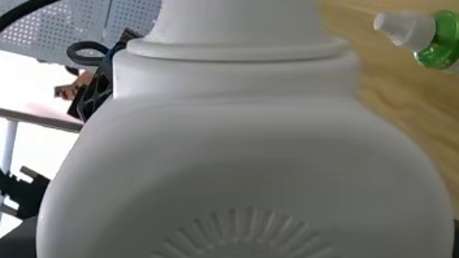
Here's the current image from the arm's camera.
**Question:** If you stood in front of the camera facing into its lens, which hand would be on the side of the white cap at column 407, row 29: left or right?
**Answer:** Left

**Question:** Splitting the photo down the middle, which half would be wrong to throw away if the white cap at column 407, row 29 is needed, right or left?
**Answer:** Right

